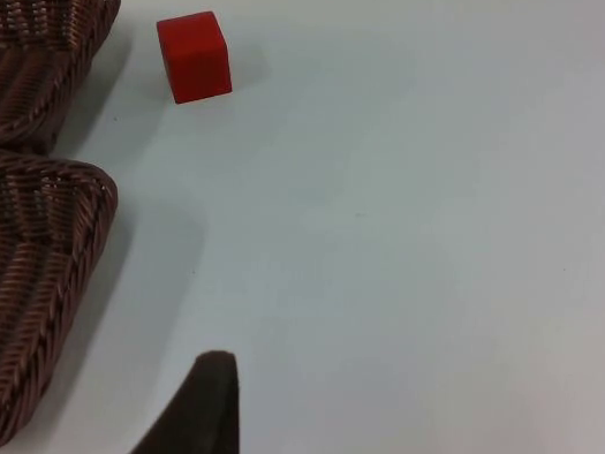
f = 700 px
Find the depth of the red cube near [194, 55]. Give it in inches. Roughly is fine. roughly 22 inches
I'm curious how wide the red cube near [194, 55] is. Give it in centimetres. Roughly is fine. roughly 5 centimetres
